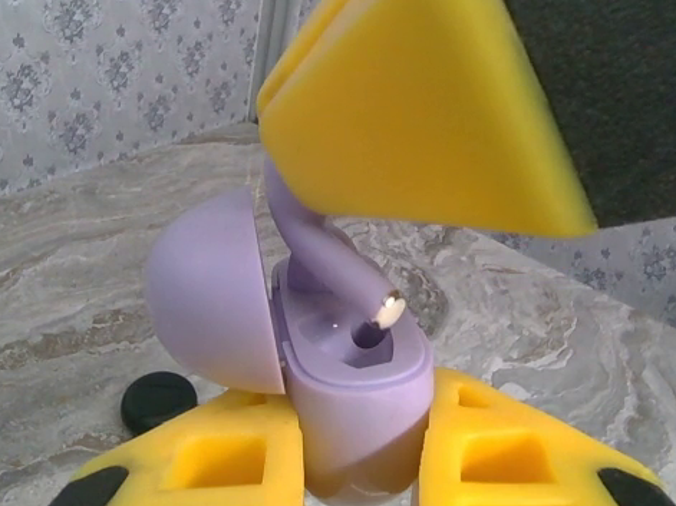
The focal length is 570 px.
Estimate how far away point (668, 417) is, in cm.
48.4
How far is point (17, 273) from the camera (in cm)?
47.3
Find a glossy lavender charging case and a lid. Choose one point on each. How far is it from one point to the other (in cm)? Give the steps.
Glossy lavender charging case: pixel (359, 384), depth ≈ 7.0 cm
Lid: pixel (208, 308), depth ≈ 7.0 cm
Offset in the image plane ≈ 2.1 cm
Depth offset = 7.0 - 7.0 = 0.0 cm
Distance = √(offset in the image plane² + depth offset²) = √(2.1² + 0.0²) = 2.1 cm
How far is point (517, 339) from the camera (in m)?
0.535
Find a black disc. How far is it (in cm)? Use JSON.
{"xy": [158, 397], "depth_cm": 37.3}
